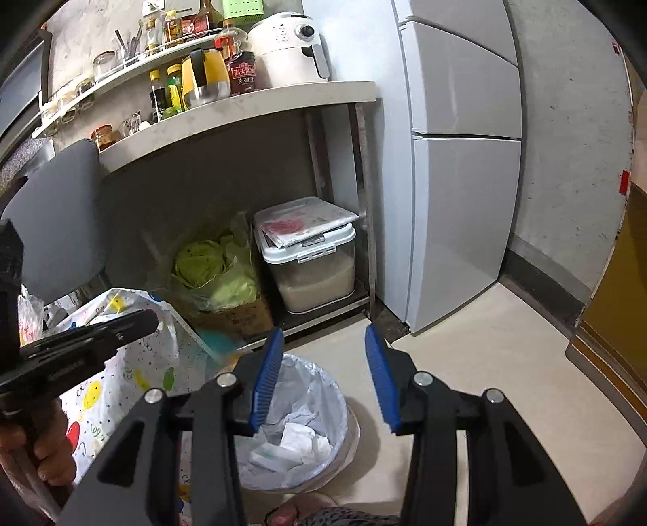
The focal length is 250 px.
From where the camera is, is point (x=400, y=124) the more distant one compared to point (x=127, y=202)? No.
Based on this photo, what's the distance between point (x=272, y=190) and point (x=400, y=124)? Roughly 56.7 centimetres.
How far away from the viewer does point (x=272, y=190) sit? Roughly 90.5 centimetres.
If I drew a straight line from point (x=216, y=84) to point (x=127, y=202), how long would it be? Roughly 61.3 centimetres.
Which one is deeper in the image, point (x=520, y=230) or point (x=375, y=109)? Point (x=520, y=230).
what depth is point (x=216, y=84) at Roughly 35.2 centimetres.
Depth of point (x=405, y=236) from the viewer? Roughly 63.5 centimetres.
